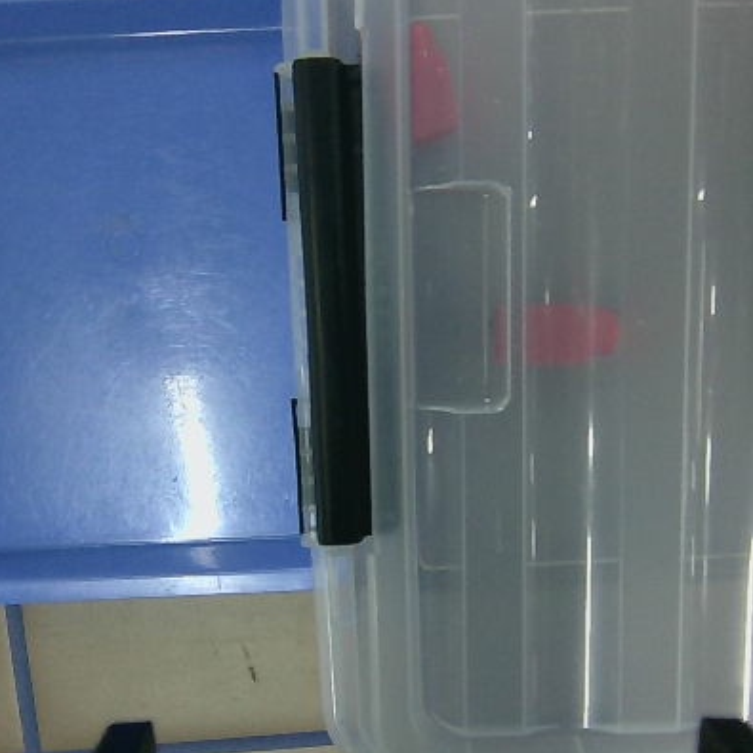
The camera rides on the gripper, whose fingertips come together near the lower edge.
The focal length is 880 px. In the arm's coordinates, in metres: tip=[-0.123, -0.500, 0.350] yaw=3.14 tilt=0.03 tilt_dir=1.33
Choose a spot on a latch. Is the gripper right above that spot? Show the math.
Latch: pixel (330, 294)
Going straight down, the gripper lands at: (398, 498)
Error right in the image: about -0.024 m
Error up in the image: about 0.078 m
Image right, in the arm's axes = (cos(yaw), sin(yaw)) = (cos(3.14), sin(3.14)) = (-1.000, 0.002)
Image up, in the arm's axes = (-sin(yaw), cos(yaw)) = (-0.002, -1.000)
Move = error right * image right + error up * image up = -0.024 * (-1.000, 0.002) + 0.078 * (-0.002, -1.000) = (0.024, -0.078) m
Goal = tip + move = (-0.123, -0.500) + (0.024, -0.078) = (-0.099, -0.578) m
Distance to move = sqrt(0.024^2 + (-0.078)^2) = 0.082 m
Lined up (within 0.02 m)? 0.082 >= 0.02, so no
